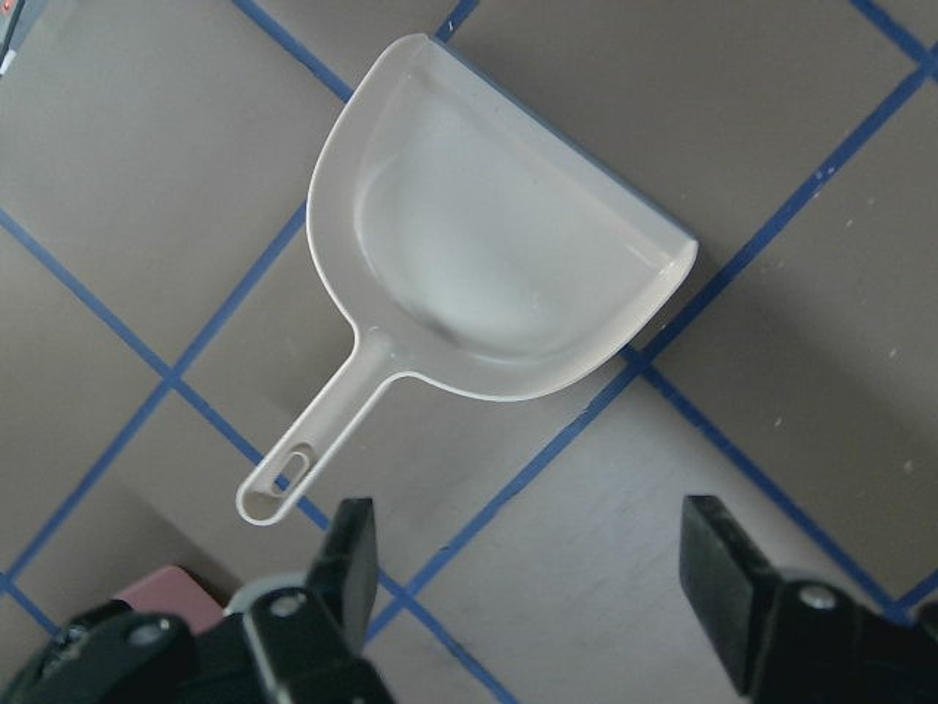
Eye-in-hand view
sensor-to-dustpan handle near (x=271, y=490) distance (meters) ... 0.42
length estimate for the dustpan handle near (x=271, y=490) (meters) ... 0.15
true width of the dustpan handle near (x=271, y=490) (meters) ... 0.03
